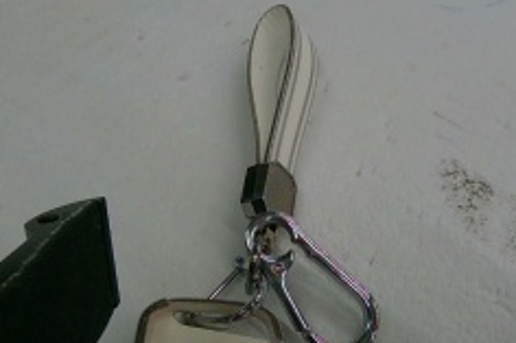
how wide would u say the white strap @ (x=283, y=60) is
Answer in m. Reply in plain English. A gripper closing on the white strap @ (x=283, y=60) needs an opening of about 0.022 meters.
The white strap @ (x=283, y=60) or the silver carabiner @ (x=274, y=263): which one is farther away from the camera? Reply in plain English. Comparing the white strap @ (x=283, y=60) with the silver carabiner @ (x=274, y=263), the object at greater depth is the white strap.
